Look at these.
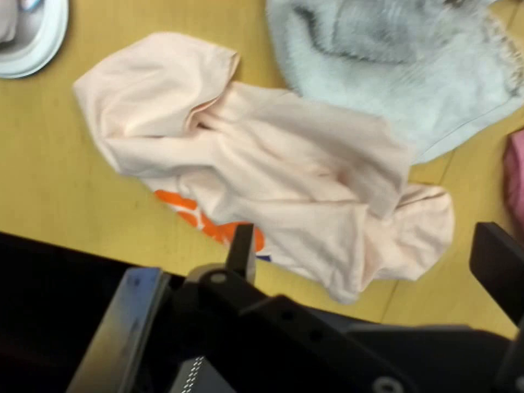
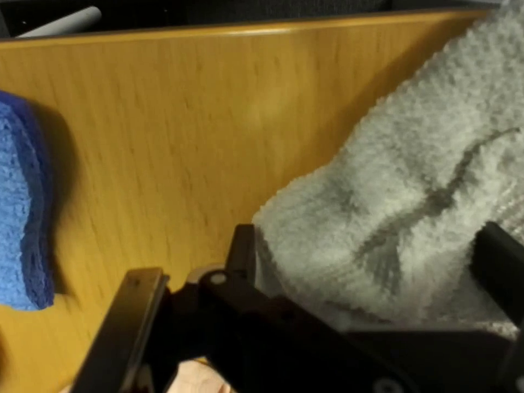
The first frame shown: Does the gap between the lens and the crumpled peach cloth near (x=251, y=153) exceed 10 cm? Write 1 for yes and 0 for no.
1

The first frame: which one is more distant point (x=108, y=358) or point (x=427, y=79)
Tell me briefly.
Point (x=427, y=79) is deeper.

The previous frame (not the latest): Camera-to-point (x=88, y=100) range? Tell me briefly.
Roughly 36.0 cm.

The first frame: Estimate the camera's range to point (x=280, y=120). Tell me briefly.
Point (x=280, y=120) sits about 34.5 cm away.

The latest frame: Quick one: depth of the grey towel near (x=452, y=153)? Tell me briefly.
13.2 cm, roughly.

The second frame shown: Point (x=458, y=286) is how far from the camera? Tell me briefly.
I'd estimate 14.7 cm.

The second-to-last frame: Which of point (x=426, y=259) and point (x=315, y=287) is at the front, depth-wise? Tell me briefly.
Point (x=426, y=259) is nearer.

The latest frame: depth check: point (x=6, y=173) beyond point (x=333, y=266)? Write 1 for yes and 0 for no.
1

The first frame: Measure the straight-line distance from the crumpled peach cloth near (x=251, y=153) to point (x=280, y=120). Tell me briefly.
About 4.0 cm apart.

